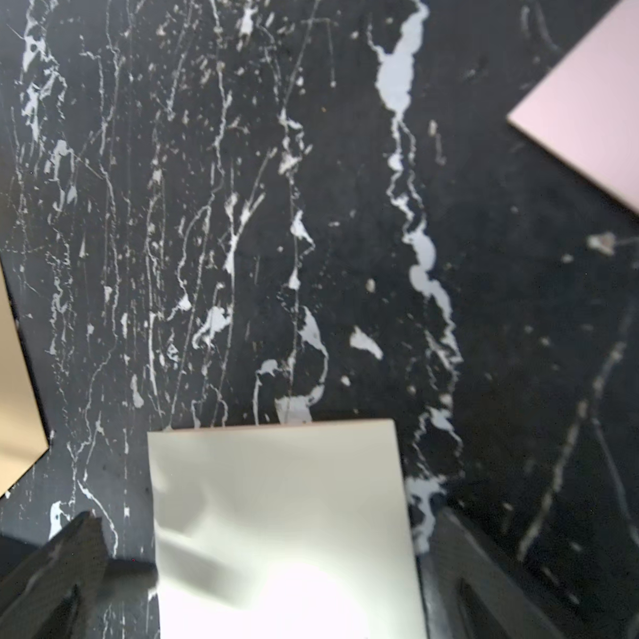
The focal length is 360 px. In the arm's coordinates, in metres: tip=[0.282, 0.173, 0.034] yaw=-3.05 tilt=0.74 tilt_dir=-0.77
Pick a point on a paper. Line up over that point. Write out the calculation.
Paper: at (283, 517)
Where the gripper would land: (311, 496)
Gap right in the picture ≈ -0.010 m
Gap up in the picture ≈ -0.008 m
Picture right, in the arm's axes = (cos(yaw), sin(yaw)) = (cos(-3.05), sin(-3.05)) = (-0.996, -0.091)
Picture up, in the arm's axes = (-sin(yaw), cos(yaw)) = (0.091, -0.996)
Move = gap right × picture right + gap up × picture up = -0.010 × (-0.996, -0.091) + (-0.008) × (0.091, -0.996) = (0.009, 0.009) m
Target = tip + move = (0.282, 0.173) + (0.009, 0.009) = (0.291, 0.182) m
Distance to move = √(0.009² + 0.009²) = 0.013 m
Lined up before moving (within 0.02 m)? 0.013 < 0.02, so yes
